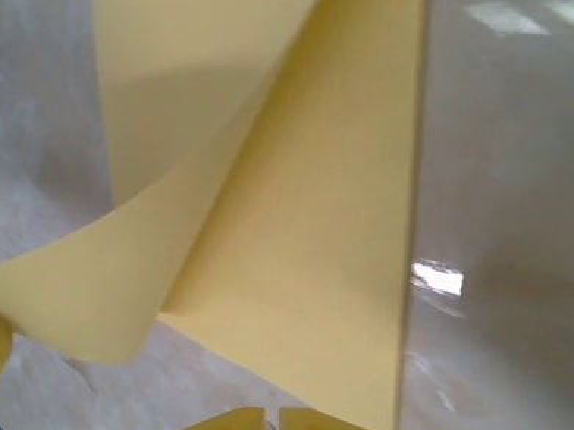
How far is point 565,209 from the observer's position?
0.277ft

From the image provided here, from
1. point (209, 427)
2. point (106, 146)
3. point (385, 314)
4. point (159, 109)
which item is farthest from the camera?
point (106, 146)

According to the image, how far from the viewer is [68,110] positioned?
17.6 cm

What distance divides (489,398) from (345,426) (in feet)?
0.112

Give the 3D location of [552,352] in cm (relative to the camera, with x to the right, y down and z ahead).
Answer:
(4.2, 2.2, 9.1)

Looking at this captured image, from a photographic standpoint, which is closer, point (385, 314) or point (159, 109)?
point (385, 314)

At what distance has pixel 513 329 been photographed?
0.095 meters

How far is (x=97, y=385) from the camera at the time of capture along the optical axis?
0.216 metres

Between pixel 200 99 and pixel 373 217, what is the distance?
0.167ft

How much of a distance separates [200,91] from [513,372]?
0.086m

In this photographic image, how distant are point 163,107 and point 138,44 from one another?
17mm

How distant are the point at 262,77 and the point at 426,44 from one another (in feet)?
0.122

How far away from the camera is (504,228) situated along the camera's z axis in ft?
0.300

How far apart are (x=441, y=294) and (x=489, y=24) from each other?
46mm

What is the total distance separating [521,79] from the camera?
0.084 metres

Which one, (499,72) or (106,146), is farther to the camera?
(106,146)

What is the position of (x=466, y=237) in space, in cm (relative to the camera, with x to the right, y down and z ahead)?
(3.0, 0.4, 9.6)

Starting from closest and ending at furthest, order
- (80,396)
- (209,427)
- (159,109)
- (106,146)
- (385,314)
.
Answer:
(209,427) → (385,314) → (159,109) → (106,146) → (80,396)

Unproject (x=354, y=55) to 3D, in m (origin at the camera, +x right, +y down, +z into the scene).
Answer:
(0.012, -0.028, 0.101)

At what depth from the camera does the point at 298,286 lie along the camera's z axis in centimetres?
12.7

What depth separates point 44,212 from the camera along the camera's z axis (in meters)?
0.208

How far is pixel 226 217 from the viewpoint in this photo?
0.137 meters

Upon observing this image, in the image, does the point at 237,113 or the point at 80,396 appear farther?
the point at 80,396
